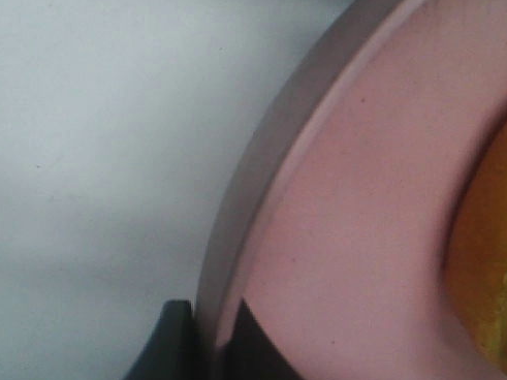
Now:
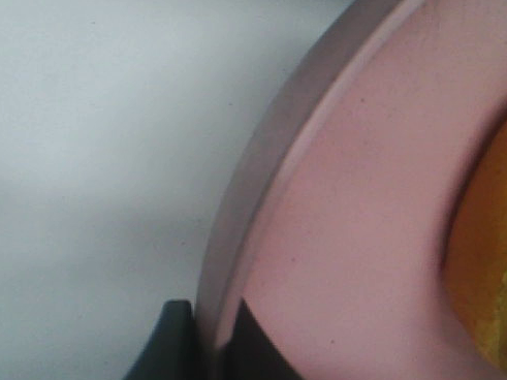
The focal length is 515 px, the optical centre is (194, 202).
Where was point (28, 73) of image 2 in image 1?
[168, 85]
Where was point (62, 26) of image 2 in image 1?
[201, 46]
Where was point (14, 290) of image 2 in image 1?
[129, 277]
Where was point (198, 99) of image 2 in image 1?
hidden
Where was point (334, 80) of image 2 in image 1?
moved
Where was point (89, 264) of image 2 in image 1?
[191, 260]
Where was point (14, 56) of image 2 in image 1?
[160, 69]
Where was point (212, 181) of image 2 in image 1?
hidden
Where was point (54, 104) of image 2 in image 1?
[184, 114]
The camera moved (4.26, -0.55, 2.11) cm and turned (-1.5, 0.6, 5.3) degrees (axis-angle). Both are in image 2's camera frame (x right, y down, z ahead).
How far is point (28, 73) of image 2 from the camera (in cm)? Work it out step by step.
In image 1: (168, 85)
Lens distortion: small
With the camera's turn undone = (168, 85) rotated by (1.5, -0.6, -5.3) degrees = (151, 74)
Shift in x = 151 − 28 = 123 px
Pixels from centre = 151 − 194 = -43 px
Depth = (focal length × move right − pixels from centre × move ahead) ÷ shift = (515 × 4.26 − (-43) × 2.11) ÷ 123 = (2193.9 − (-90.73)) ÷ 123 = 2284.63 ÷ 123 = 18.6 cm
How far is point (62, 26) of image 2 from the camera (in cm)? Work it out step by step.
In image 1: (201, 46)
Lens distortion: small
With the camera's turn undone = (201, 46) rotated by (1.5, -0.6, -5.3) degrees = (180, 31)
Shift in x = 180 − 62 = 118 px
Pixels from centre = 180 − 194 = -14 px
Depth = (focal length × move right − pixels from centre × move ahead) ÷ shift = (515 × 4.26 − (-14) × 2.11) ÷ 118 = (2193.9 − (-29.54)) ÷ 118 = 2223.44 ÷ 118 = 18.8 cm
